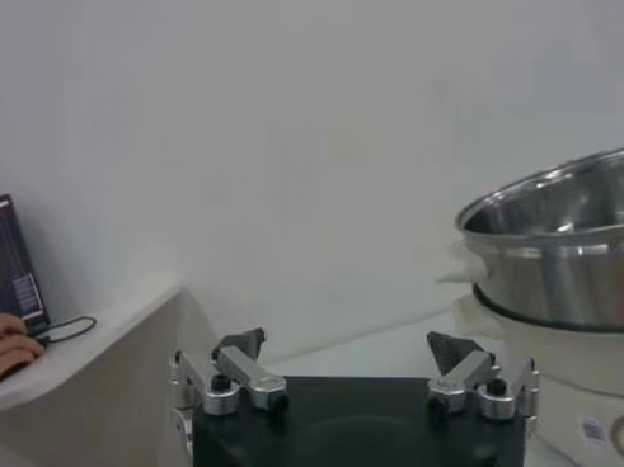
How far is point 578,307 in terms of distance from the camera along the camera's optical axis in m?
0.281

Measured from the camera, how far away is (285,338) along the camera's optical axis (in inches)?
30.75

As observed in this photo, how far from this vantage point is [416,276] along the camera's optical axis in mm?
730

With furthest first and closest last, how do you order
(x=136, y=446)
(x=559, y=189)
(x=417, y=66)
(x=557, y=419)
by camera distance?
1. (x=136, y=446)
2. (x=417, y=66)
3. (x=559, y=189)
4. (x=557, y=419)

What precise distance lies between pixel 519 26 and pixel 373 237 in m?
0.408

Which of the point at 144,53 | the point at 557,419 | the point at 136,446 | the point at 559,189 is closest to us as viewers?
the point at 557,419

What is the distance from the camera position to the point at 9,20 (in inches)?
30.07

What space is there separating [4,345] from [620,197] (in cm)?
76.5

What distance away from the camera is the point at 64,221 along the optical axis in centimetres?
81.0

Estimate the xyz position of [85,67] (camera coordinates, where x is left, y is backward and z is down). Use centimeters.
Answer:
(39.9, -75.8, -29.2)

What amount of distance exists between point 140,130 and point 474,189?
1.949 feet

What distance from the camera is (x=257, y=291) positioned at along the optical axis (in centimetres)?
77.8

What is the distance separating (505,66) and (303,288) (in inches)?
19.72

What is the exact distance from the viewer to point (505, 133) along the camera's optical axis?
673 mm

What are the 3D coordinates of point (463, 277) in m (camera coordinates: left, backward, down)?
(-0.134, -0.363, 0.039)

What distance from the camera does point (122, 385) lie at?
0.849m

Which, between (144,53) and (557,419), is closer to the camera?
(557,419)

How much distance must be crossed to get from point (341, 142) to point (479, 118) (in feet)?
0.755

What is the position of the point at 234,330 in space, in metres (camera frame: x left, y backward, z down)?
(0.145, -0.796, 0.184)

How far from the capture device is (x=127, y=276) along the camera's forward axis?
811 millimetres

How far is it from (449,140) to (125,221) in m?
0.600

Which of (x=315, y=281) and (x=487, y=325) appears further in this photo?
(x=315, y=281)
